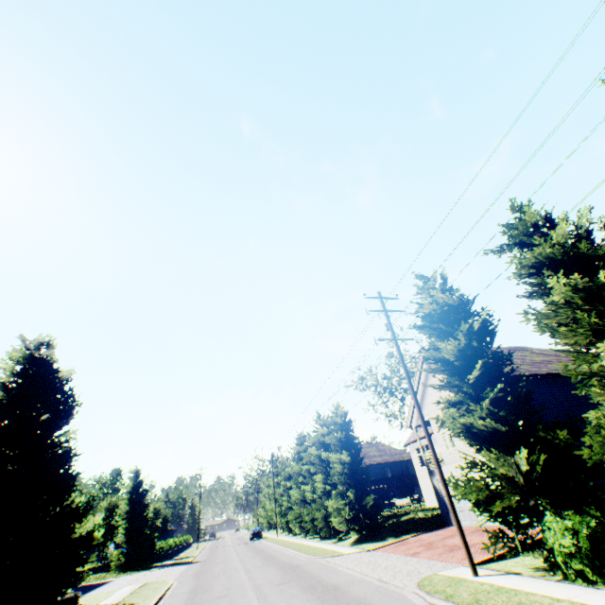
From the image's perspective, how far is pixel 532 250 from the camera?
1056 cm

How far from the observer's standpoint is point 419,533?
20766 mm

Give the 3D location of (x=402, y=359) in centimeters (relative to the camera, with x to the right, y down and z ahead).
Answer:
(477, 274, 1447)

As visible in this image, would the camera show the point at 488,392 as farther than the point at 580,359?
Yes

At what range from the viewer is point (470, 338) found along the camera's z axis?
13.2 metres

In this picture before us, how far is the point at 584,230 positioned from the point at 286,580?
751 inches

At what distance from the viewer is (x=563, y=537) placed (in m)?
8.19

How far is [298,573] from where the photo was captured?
1590 centimetres

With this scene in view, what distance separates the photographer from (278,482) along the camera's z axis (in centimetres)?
5769

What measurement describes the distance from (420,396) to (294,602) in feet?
56.2

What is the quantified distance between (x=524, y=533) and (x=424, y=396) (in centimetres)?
1387

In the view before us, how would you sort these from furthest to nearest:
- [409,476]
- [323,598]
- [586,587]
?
[409,476] → [323,598] → [586,587]

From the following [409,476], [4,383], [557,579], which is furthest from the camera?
[409,476]

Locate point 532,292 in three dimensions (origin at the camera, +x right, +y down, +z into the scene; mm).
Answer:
(7675, -331, 10086)

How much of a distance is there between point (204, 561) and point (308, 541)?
1033cm

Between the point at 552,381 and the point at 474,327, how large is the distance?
933 cm

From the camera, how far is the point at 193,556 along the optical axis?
3566cm

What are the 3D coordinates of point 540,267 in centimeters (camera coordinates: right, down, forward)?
(774, -115, 984)

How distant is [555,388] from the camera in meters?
17.9

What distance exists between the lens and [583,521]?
8188 mm

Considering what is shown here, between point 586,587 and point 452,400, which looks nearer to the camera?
point 586,587

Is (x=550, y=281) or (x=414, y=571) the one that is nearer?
(x=550, y=281)

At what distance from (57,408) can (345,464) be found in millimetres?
20812
